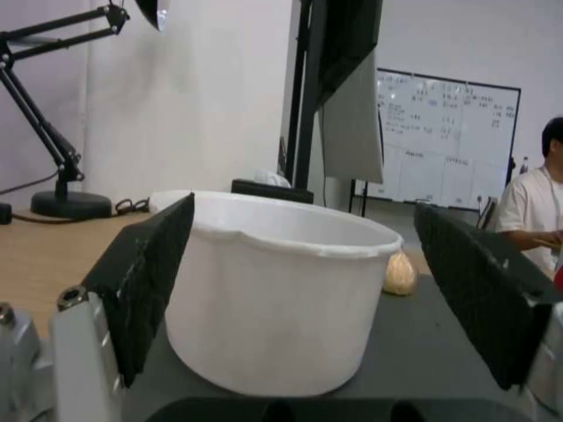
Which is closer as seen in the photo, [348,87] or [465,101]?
[348,87]

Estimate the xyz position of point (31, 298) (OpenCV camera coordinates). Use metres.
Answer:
(-0.249, 0.064, 0.282)

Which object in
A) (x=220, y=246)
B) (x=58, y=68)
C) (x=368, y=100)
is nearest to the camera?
(x=220, y=246)

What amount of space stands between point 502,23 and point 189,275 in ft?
12.324

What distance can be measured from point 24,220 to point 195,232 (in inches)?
19.98

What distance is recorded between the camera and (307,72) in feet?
2.998

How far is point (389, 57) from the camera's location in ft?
9.284

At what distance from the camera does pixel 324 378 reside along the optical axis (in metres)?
0.210

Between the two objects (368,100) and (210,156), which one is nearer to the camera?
(210,156)

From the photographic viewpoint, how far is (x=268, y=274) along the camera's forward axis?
0.609ft

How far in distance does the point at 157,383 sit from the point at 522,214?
2.329 meters

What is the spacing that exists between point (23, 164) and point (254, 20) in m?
0.674

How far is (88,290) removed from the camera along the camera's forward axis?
7.6 centimetres

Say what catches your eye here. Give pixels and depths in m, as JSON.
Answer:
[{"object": "beige wrapped ball", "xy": [400, 272], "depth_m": 0.431}]

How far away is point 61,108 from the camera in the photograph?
0.733m

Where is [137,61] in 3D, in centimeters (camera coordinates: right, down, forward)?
(-39.0, -30.9, 77.3)

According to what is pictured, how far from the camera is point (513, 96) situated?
9.323ft

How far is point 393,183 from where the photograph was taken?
2.875 m
